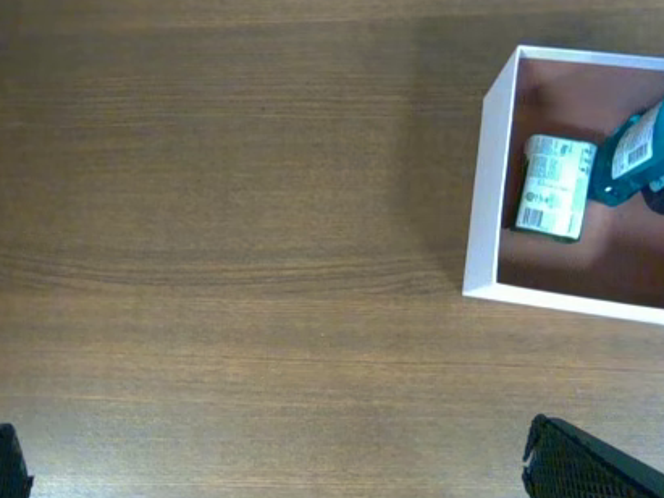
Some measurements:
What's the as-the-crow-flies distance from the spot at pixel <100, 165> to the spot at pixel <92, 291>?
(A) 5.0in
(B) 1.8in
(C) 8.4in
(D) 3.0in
(A)
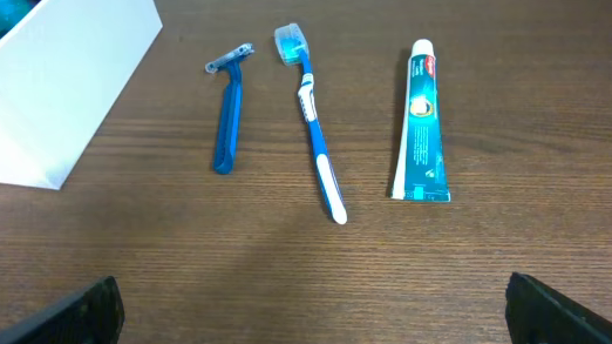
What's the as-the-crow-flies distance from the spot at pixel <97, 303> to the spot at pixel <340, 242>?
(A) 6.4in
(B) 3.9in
(A)
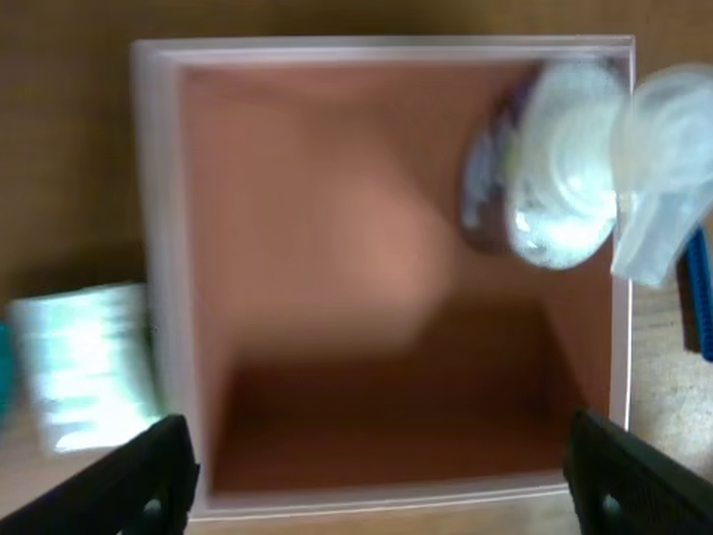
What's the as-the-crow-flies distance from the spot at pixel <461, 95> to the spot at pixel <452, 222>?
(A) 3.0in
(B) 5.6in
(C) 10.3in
(A)
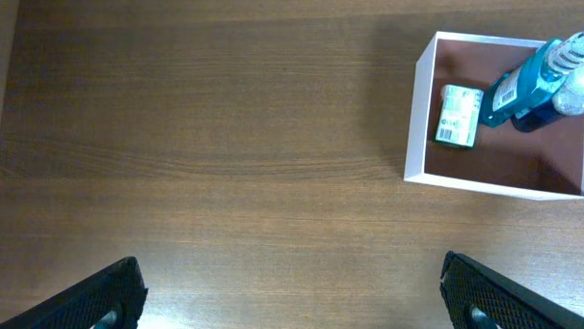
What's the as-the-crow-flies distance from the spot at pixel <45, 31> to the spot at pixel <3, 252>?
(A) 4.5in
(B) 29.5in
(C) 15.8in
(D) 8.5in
(C)
